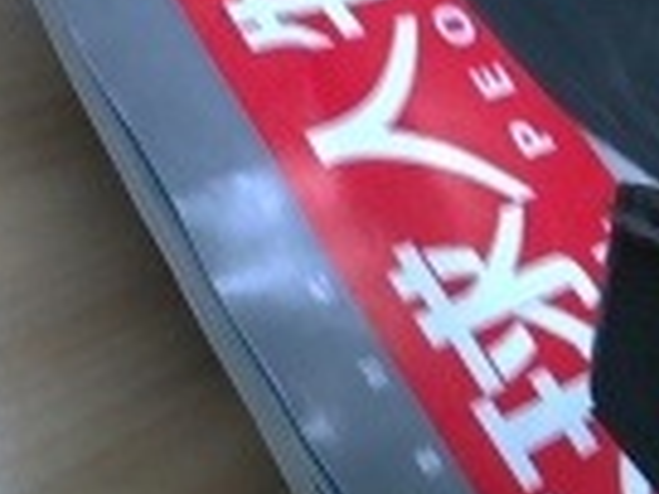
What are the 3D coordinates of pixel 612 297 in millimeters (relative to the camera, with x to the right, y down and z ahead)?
(25, 4, 101)

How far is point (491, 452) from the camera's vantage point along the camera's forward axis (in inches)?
4.82

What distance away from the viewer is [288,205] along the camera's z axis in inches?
4.97

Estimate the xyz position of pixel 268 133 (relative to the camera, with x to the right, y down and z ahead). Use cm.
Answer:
(-0.8, -1.4, 13.0)

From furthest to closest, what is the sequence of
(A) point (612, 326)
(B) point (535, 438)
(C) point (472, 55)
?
(C) point (472, 55)
(B) point (535, 438)
(A) point (612, 326)

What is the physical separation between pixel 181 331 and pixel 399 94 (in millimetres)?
60

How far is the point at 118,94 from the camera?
12.3 centimetres

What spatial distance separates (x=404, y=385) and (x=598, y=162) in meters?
0.05

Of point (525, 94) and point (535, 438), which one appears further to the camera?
point (525, 94)

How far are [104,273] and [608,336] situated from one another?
0.317 ft

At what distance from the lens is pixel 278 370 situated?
115 mm

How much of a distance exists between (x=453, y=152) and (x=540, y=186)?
13 mm

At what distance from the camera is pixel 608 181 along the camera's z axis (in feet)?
0.50

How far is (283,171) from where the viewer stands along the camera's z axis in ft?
0.42

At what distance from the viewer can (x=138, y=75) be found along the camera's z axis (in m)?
0.12

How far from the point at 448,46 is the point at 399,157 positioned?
23 millimetres

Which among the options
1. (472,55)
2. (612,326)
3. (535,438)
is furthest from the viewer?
(472,55)

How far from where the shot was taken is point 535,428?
12.6 centimetres

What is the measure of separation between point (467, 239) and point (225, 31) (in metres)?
0.04

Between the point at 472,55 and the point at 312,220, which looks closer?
the point at 312,220

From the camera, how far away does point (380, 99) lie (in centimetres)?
14.1

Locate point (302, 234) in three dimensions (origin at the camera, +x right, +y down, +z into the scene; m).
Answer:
(-0.004, -0.002, 0.125)
